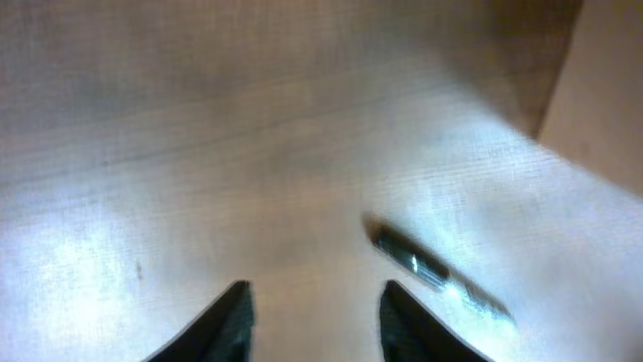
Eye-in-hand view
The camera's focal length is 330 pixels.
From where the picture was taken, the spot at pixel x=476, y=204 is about 6.3 in away.
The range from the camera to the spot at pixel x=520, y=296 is 8.1 in.
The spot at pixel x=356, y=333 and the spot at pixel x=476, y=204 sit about 4.1 in from each other.
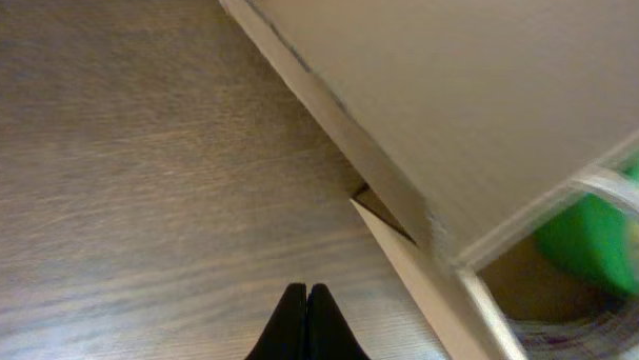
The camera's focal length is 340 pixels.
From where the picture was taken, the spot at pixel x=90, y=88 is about 5.9 in away.
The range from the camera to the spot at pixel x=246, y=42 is 6.1 in.
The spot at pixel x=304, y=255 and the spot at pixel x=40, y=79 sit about 5.6 in from each other.
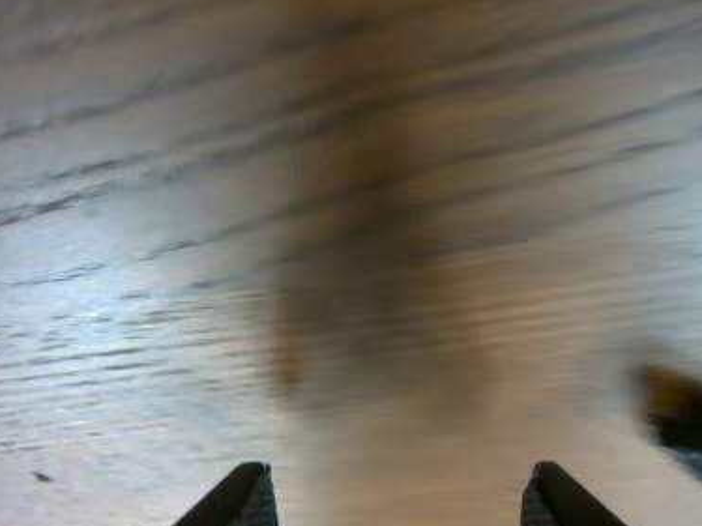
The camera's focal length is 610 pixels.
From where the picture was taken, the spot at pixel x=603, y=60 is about 2.4 in away.
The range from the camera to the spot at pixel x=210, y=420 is 4.0 in.
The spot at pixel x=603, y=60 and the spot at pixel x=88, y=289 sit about 2.7 in from each other.
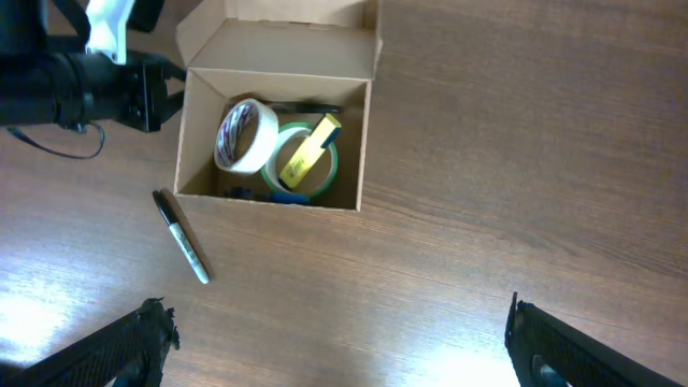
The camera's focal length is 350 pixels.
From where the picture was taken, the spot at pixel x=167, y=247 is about 17.9 in away.
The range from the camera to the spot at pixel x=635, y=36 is 17.5 in.
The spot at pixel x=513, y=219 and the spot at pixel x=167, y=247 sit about 17.6 in from each other.
